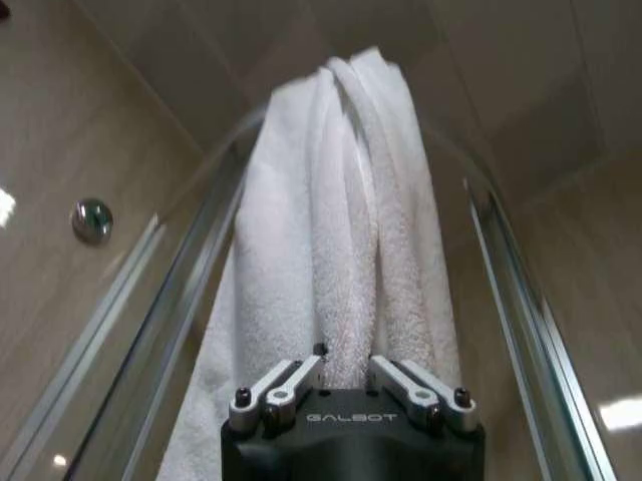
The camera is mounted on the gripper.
Q1. How far away from the viewer does the spot at (x=110, y=242) sit? Tell me briefly.
A1. Roughly 0.905 meters from the viewpoint.

Q2. How far away from the viewer does the spot at (x=250, y=93) sit? Tell me briefly.
A2. Roughly 1.121 meters from the viewpoint.

Q3. How far away from the viewer does the spot at (x=82, y=260) sit? Tell me briefly.
A3. Roughly 0.839 meters from the viewpoint.

Q4. How far away from the viewer does the spot at (x=597, y=183) sit? Tell me briefly.
A4. Roughly 1.052 meters from the viewpoint.

Q5. How far away from the viewer does the spot at (x=187, y=114) sit? Tell me briefly.
A5. Roughly 1.192 meters from the viewpoint.

Q6. How far away from the viewer does the spot at (x=324, y=38) sit? Tell me briefly.
A6. Roughly 1.003 meters from the viewpoint.

Q7. Could you estimate how far the spot at (x=107, y=433) is from the camera? Tell me briefly.
A7. Roughly 0.420 meters.

